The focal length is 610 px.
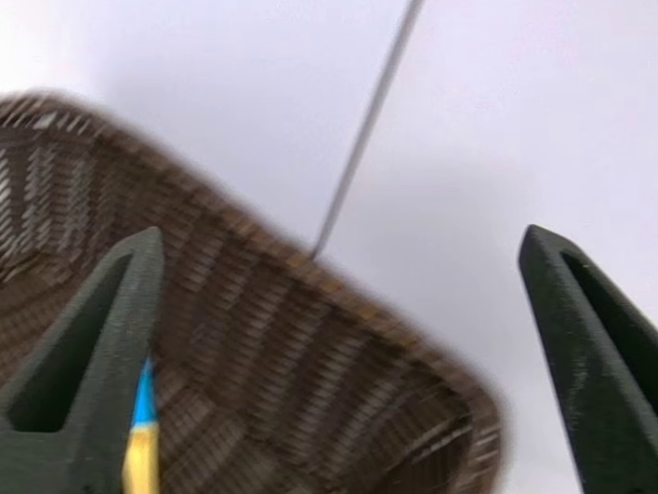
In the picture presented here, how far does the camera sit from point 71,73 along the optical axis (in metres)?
0.347

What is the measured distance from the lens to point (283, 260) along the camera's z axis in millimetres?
283

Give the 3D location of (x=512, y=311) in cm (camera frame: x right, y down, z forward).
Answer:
(7.2, 2.5, 24.1)

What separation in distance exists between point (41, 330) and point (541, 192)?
256 mm

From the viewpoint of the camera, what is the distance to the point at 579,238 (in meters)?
0.218

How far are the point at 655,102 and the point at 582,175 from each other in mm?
31

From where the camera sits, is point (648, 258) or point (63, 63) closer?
point (648, 258)

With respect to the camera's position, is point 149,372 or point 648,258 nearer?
point 648,258

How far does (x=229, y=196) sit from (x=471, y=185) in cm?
12.7

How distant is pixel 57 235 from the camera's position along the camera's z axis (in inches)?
13.48

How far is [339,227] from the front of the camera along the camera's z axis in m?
0.274

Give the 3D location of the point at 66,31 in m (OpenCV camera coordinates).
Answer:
(-0.150, -0.123, 0.337)

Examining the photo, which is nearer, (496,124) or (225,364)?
(496,124)

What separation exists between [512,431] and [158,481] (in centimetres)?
16.0

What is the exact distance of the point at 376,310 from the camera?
272 mm

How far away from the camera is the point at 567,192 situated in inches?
8.50

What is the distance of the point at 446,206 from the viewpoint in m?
0.242

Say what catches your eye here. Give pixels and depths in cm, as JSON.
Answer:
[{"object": "blue handle", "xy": [141, 479], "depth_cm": 25.2}]
